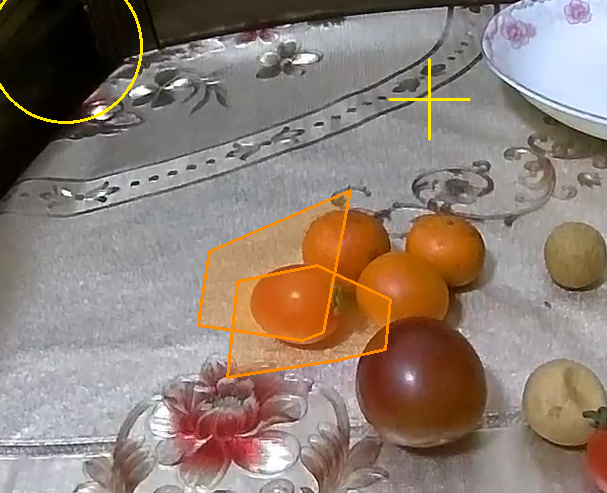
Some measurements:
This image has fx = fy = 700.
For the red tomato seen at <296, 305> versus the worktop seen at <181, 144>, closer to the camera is the red tomato.
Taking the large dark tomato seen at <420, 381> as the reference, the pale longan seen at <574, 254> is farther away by 2.1 inches.
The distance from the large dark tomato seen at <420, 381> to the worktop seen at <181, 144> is 9.4 inches.
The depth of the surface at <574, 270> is 9.9 inches.
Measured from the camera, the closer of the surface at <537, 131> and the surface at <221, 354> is the surface at <221, 354>.
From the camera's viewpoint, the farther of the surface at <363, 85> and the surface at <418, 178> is the surface at <363, 85>.
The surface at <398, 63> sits 16.6 inches from the camera.
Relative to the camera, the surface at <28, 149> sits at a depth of 16.2 inches.
